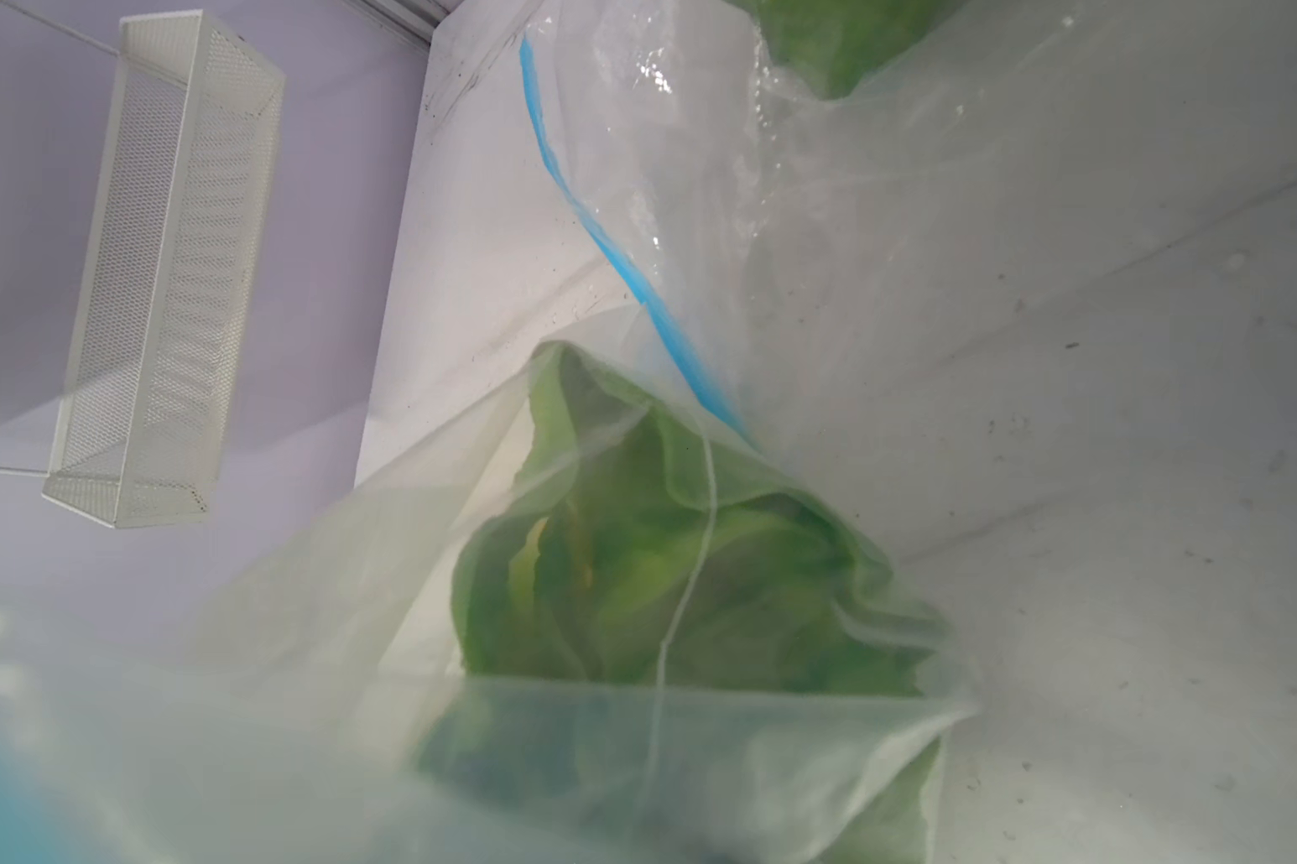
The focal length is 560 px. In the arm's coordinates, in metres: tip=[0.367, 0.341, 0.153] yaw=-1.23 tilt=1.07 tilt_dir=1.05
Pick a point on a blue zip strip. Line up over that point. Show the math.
Blue zip strip: pixel (676, 341)
Where the gripper would land: (898, 711)
Offset right in the picture ≈ -0.075 m
Offset up in the picture ≈ 0.144 m
Picture right, in the arm's axes = (cos(yaw), sin(yaw)) = (cos(-1.23), sin(-1.23)) = (0.334, -0.942)
Picture up, in the arm's axes = (-sin(yaw), cos(yaw)) = (0.942, 0.334)
Move = offset right × picture right + offset up × picture up = -0.075 × (0.334, -0.942) + 0.144 × (0.942, 0.334) = (0.111, 0.119) m
New position = tip + move = (0.367, 0.341) + (0.111, 0.119) = (0.478, 0.460) m
Length of the move = √(0.111² + 0.119²) = 0.163 m
Lined up before the move (within 0.02 m)? 0.163 ≥ 0.02, so no
